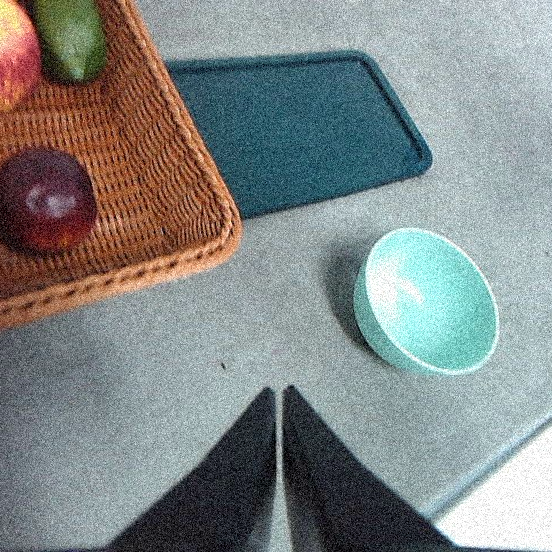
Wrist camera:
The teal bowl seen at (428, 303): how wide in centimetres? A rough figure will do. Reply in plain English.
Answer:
Somewhere near 12 cm.
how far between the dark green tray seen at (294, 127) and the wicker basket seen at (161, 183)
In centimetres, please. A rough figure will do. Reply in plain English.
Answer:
The distance is about 17 cm.
